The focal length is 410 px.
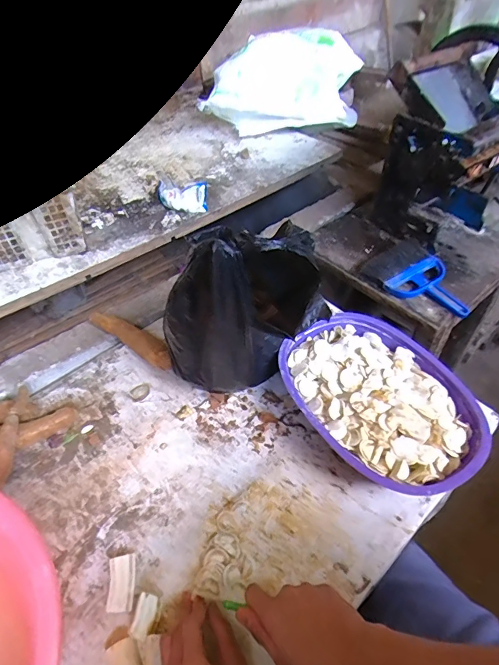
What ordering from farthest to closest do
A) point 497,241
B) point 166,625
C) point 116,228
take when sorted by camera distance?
point 116,228 → point 497,241 → point 166,625

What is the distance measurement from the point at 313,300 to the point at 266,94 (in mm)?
984

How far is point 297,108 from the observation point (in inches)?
49.25

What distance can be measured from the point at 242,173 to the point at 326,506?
90.1 centimetres

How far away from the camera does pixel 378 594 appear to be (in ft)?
1.645

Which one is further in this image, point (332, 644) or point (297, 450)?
point (297, 450)

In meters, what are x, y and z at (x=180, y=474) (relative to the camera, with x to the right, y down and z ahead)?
(-0.097, 0.200, 0.574)

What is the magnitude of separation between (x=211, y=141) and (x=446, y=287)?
87.1cm

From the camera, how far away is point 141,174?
114.5 cm

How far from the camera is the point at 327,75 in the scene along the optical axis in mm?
1273

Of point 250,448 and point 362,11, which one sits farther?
point 362,11

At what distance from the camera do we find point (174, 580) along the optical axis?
1.571ft

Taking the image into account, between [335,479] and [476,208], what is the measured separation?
0.678 metres

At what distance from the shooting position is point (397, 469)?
0.507 m

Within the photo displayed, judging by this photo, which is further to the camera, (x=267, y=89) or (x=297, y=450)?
(x=267, y=89)

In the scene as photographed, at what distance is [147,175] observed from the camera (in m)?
1.134

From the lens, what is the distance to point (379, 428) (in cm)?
53.3

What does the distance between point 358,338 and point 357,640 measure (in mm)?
409

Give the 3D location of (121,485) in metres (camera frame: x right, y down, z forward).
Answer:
(-0.178, 0.213, 0.567)

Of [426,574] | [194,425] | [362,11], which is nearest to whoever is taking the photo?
[426,574]

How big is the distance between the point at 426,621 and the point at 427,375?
30.6 cm

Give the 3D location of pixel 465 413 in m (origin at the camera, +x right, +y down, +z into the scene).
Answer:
(0.294, 0.111, 0.555)

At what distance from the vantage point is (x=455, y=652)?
0.322 m
